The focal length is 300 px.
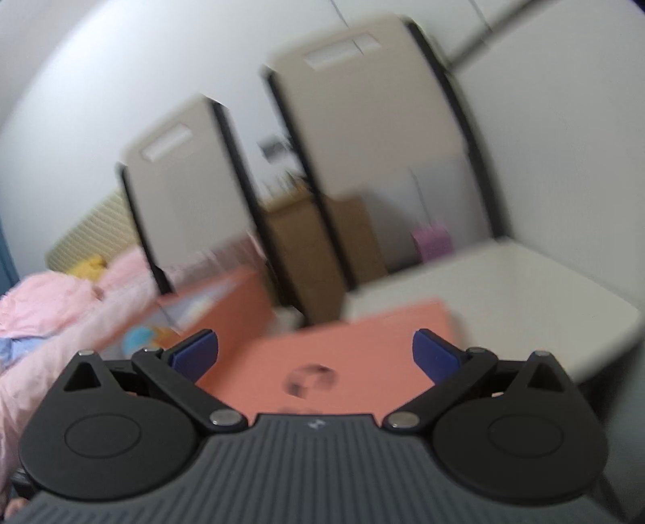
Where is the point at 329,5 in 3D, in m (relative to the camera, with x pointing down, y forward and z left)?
(-1.271, 1.088, -0.078)

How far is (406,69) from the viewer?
0.464 metres

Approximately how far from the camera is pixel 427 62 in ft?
1.480

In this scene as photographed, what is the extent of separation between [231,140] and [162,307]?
0.420 m

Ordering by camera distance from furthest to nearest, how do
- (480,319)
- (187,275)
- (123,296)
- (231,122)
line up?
(231,122) → (187,275) → (123,296) → (480,319)

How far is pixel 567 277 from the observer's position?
285 millimetres

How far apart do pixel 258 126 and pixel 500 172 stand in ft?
3.819

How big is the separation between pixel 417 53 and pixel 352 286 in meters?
0.476

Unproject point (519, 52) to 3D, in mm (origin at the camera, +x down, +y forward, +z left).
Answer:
(-259, 237, -256)

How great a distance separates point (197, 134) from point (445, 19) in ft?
1.793

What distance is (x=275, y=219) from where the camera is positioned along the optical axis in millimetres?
1022

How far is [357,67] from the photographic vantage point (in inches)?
18.90

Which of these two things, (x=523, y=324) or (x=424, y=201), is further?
(x=424, y=201)

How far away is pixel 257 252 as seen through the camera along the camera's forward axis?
50.07 inches

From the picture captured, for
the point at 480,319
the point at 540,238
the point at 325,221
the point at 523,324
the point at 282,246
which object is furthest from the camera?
the point at 282,246

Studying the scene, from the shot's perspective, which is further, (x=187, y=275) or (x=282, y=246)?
(x=282, y=246)

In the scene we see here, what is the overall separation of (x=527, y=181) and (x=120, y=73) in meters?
2.049

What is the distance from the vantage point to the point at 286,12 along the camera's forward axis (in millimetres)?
1123

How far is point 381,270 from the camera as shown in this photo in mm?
1057

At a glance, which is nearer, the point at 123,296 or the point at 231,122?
the point at 123,296

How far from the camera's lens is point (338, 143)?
0.518 meters

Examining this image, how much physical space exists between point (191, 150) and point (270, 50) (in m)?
1.002

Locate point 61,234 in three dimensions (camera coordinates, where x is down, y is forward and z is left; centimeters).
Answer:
(-19.8, 163.3, 185.5)
